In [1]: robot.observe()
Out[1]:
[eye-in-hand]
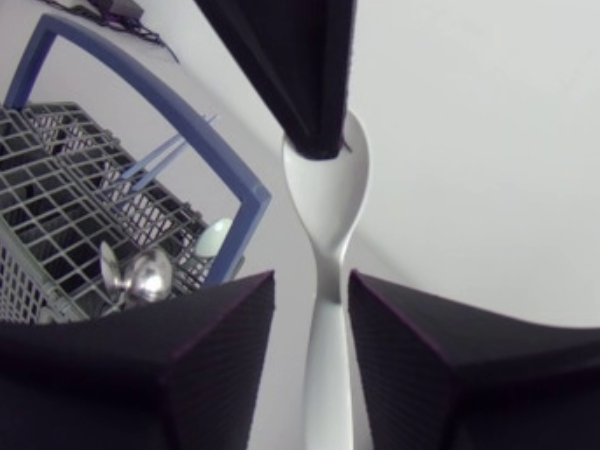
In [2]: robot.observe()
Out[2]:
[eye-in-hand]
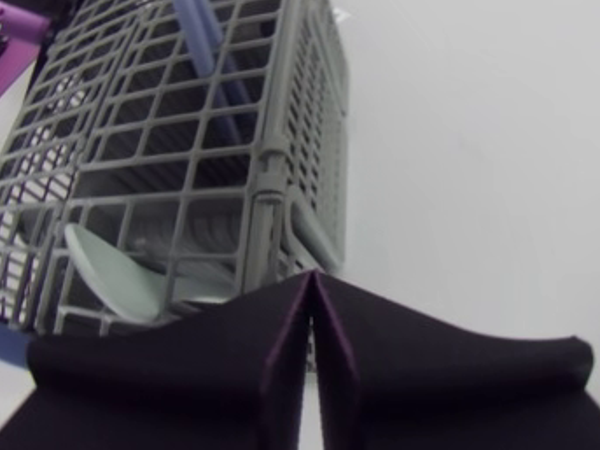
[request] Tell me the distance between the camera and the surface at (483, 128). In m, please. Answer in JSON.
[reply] {"estimate_m": 0.216}
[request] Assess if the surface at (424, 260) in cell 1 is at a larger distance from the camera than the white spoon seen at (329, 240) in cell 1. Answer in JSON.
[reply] {"estimate": true}
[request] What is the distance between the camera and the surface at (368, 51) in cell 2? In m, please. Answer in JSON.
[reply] {"estimate_m": 0.266}
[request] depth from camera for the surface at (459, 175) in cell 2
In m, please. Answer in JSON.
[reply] {"estimate_m": 0.210}
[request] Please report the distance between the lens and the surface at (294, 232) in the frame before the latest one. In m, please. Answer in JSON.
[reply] {"estimate_m": 0.656}
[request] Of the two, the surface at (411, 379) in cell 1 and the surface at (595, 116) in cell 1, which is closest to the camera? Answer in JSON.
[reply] {"estimate": "surface at (411, 379) in cell 1"}
